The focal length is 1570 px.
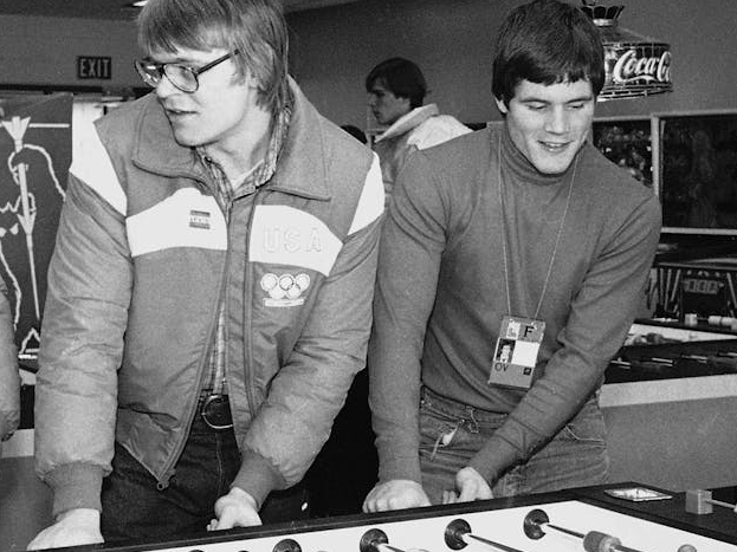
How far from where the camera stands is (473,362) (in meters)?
3.17

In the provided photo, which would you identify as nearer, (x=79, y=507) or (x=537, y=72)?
(x=79, y=507)

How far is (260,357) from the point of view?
268 cm

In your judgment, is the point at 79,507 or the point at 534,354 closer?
the point at 79,507

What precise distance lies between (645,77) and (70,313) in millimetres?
3197

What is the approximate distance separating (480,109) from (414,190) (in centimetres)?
796

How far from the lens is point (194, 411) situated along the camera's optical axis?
267cm

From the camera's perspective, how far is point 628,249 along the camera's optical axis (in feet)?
10.5

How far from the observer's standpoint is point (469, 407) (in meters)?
3.18

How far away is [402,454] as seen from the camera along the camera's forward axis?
2.93 metres

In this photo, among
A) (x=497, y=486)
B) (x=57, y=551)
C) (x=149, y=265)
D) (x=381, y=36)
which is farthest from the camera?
(x=381, y=36)

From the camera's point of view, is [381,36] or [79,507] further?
[381,36]

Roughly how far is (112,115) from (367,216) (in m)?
0.48

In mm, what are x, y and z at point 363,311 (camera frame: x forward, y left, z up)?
(2776, 9, -63)

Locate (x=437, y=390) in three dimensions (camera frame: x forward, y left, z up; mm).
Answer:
(3207, -140, -234)

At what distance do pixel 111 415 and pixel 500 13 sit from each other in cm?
856

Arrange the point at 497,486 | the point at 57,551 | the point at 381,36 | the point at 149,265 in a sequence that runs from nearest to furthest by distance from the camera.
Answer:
the point at 57,551 < the point at 149,265 < the point at 497,486 < the point at 381,36

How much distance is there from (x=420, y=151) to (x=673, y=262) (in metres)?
5.90

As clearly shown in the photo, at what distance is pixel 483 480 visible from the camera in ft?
9.53

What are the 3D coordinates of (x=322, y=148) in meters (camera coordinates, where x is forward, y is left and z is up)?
(2.74, 0.08, 0.22)

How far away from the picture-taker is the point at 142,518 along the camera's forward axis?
272 centimetres

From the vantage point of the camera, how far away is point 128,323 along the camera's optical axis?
8.70 feet

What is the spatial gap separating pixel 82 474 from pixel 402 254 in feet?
2.87
